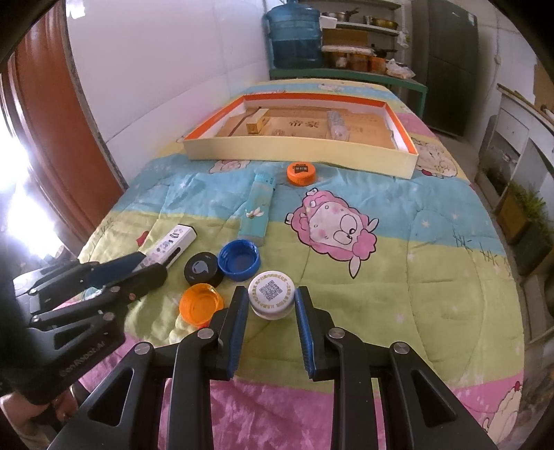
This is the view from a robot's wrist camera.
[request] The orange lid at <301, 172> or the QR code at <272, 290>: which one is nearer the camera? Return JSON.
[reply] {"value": "QR code"}
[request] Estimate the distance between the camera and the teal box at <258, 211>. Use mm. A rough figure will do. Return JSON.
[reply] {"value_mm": 182}
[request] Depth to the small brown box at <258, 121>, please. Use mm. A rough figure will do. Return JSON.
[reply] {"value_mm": 291}
